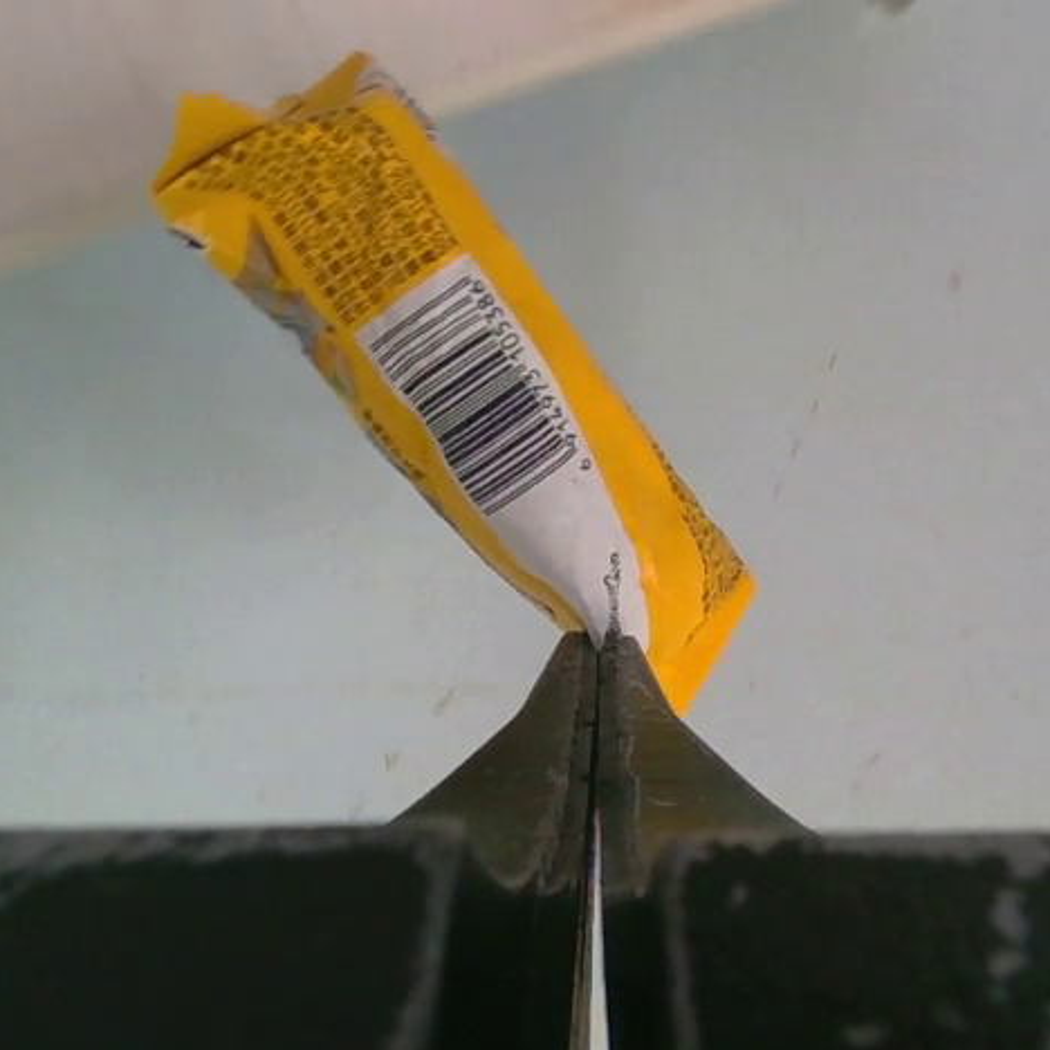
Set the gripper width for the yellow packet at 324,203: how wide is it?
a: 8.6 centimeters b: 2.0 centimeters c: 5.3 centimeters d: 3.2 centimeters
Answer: d
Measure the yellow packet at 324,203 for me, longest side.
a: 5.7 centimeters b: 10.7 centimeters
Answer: b
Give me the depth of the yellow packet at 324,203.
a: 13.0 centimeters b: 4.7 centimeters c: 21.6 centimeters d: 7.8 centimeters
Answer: a
